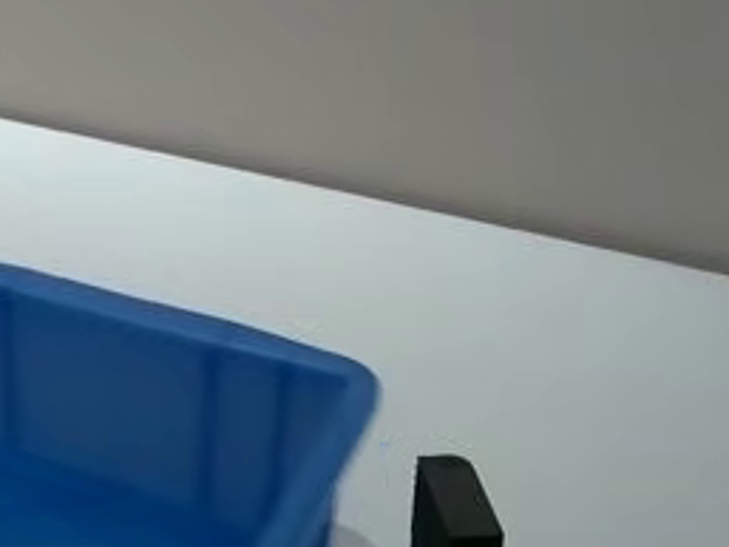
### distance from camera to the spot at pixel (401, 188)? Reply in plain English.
Maybe 595 mm.

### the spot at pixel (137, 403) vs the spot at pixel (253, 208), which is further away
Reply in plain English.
The spot at pixel (253, 208) is deeper.

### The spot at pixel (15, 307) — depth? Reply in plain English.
Roughly 354 mm.

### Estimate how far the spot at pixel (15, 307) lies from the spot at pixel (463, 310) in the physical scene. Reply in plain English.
Close to 217 mm.

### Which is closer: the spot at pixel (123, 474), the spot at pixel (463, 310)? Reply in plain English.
The nearer one is the spot at pixel (123, 474).

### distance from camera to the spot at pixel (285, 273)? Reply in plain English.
Its depth is about 515 mm.

